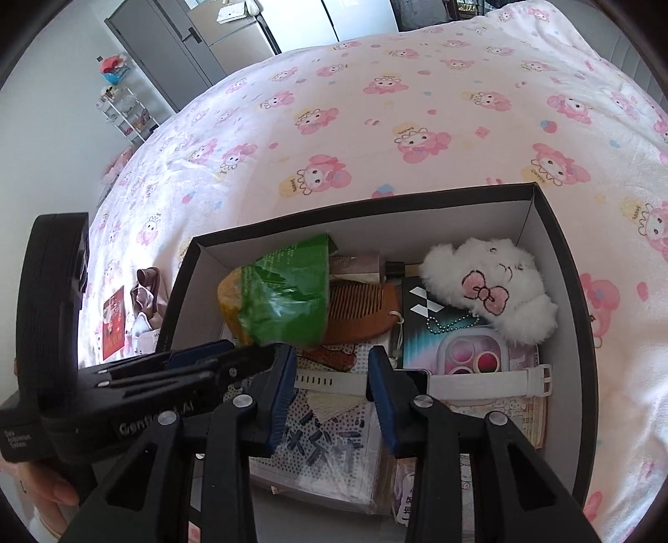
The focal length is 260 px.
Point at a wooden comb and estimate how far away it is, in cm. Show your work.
Pixel: (360, 308)
Edge pixels: (359, 342), (362, 283)
Size in the image = sqrt((362 - 359)**2 + (342 - 283)**2) = 59 px
Actual size ~ 4.6 cm
Depth = focal length * actual size / size in the image = 260 * 4.6 / 59 = 20.3 cm
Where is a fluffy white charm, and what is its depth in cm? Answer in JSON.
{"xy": [495, 280], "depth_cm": 13.7}
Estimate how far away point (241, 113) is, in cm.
50.3
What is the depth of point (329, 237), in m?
0.193
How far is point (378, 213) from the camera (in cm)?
16.8
